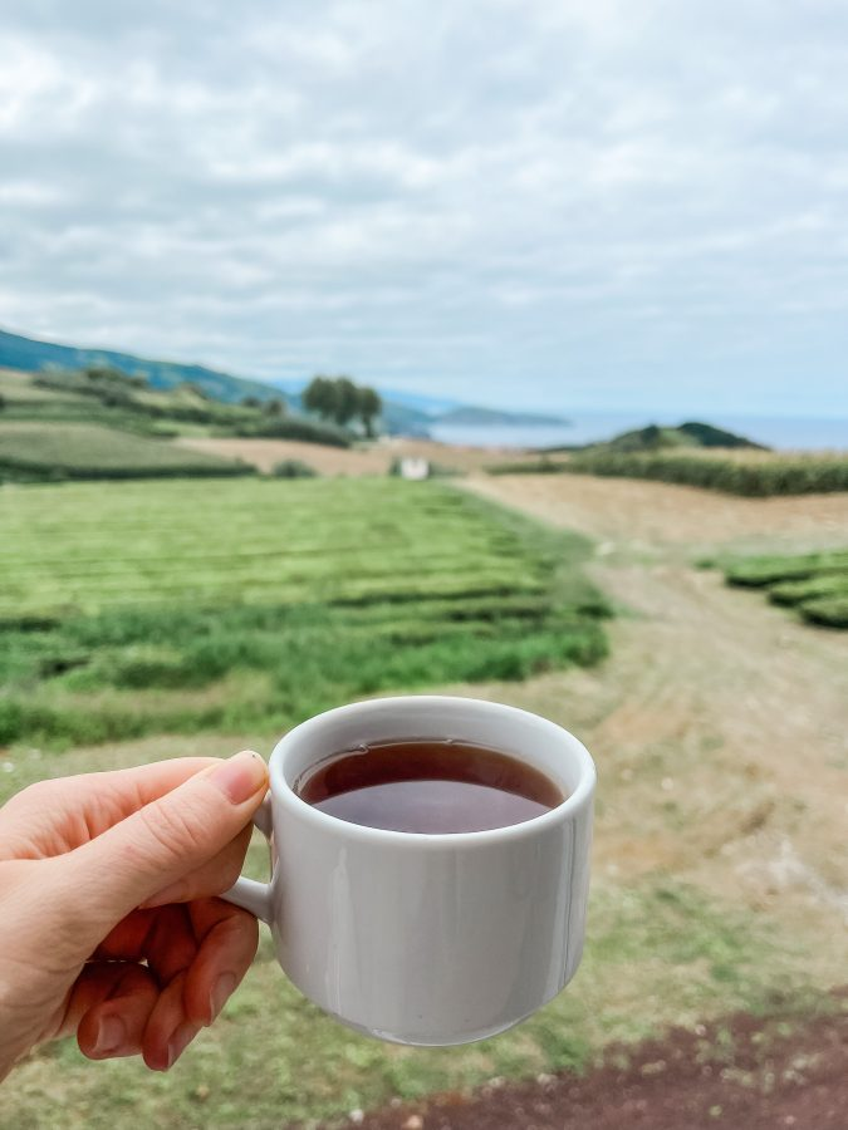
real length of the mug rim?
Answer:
~8.0 centimetres
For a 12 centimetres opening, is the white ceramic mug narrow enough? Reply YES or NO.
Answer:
YES
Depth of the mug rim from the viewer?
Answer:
~29.6 centimetres
